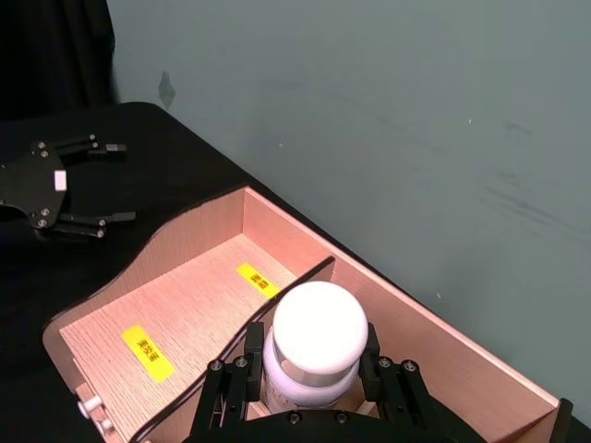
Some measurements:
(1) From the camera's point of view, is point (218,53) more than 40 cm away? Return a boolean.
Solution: True
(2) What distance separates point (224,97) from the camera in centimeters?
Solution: Somewhere near 59.1 cm.
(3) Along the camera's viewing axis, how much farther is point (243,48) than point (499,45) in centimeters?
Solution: By about 22.4 cm.
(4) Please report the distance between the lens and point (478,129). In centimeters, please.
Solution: The camera is 32.6 cm from point (478,129).
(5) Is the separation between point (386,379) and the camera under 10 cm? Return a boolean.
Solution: False
